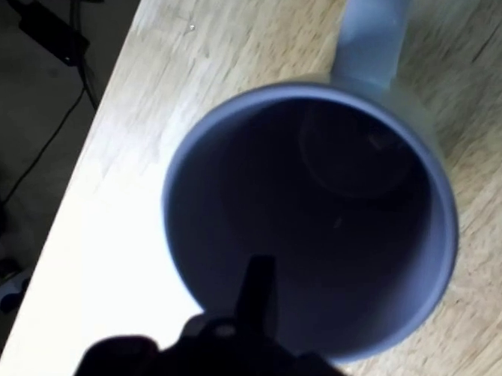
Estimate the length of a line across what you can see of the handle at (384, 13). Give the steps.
Physical size ≈ 1.7 cm
Edge pixels: (347, 4), (407, 20)
Size in the image = √((407 − 347)² + (20 − 4)²) = 62 px
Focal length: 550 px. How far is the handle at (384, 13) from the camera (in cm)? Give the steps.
Depth = focal length × physical size / size in the image = 550 × 1.7 / 62 = 15.1 cm
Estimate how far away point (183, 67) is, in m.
0.28
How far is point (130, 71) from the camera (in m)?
0.28
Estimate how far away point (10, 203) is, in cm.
118.4
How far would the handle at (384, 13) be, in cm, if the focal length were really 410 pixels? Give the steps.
Depth = focal length × physical size / size in the image = 410 × 1.7 / 62 = 11.2 cm
